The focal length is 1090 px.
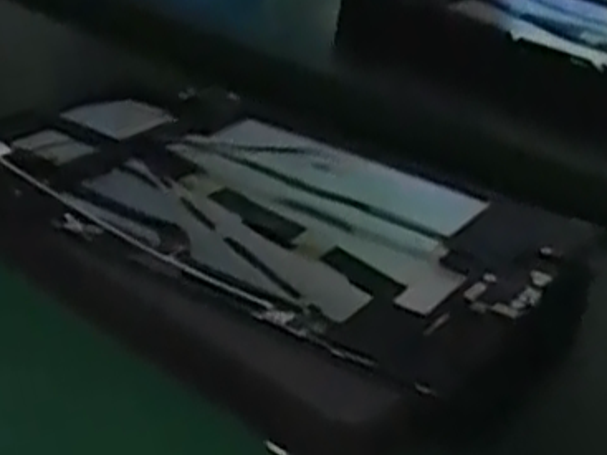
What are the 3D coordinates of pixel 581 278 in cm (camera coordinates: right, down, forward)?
(10.5, 1.9, 41.2)

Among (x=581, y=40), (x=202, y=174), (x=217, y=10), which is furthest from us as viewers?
(x=217, y=10)

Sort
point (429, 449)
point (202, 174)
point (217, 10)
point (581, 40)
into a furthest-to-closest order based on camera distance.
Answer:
point (217, 10), point (581, 40), point (202, 174), point (429, 449)

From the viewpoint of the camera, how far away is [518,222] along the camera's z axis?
424 millimetres

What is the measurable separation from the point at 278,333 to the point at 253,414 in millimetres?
29

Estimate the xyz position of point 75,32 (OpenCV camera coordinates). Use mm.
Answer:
(-163, -140, 777)

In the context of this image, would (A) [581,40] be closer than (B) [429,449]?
No

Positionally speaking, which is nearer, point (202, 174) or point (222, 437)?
point (222, 437)

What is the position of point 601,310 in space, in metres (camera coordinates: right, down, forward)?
(0.110, 0.031, 0.403)

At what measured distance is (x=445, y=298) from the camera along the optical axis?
0.38 meters

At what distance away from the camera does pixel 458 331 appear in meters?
0.36

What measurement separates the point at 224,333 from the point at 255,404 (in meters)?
0.03

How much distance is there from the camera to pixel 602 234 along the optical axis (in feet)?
1.39

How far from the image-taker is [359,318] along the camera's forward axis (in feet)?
1.20

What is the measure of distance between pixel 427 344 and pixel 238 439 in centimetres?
6.8

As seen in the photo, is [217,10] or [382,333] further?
[217,10]

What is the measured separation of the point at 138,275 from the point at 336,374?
85 mm

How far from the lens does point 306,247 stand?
1.328 feet

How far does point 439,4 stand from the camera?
72.7cm

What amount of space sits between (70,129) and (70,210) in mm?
71

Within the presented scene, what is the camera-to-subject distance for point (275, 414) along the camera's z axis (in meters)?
0.34

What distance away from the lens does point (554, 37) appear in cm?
66.0
